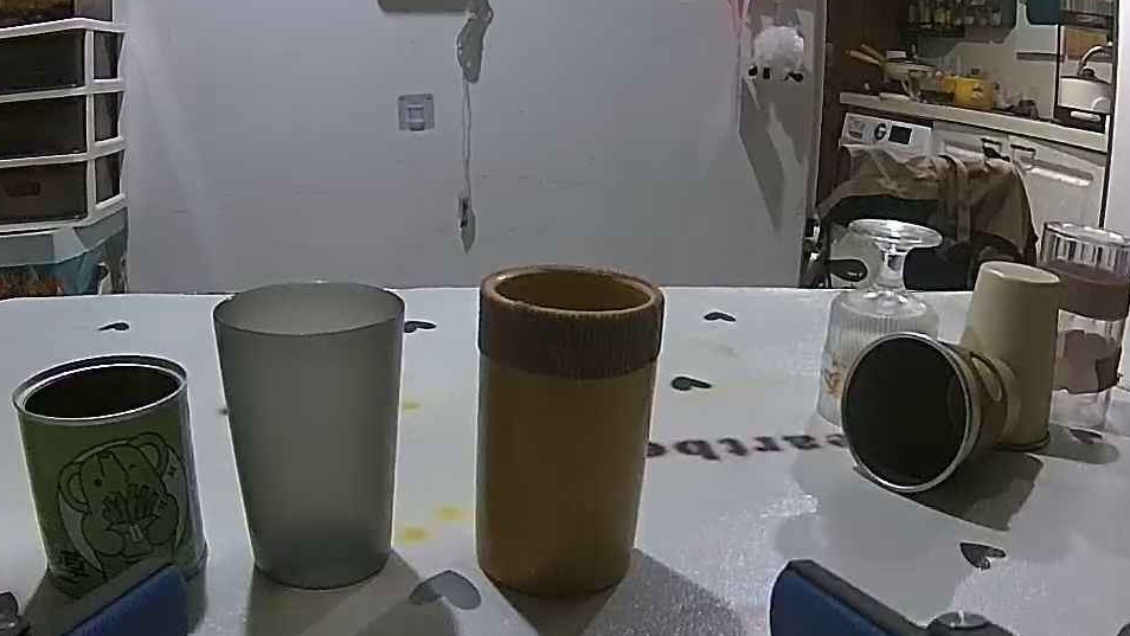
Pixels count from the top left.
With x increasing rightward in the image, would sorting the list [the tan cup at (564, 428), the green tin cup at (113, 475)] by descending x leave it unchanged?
yes
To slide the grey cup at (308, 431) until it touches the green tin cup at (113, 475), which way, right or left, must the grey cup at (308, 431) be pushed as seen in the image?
left
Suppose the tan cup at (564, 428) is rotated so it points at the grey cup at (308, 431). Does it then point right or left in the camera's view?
left
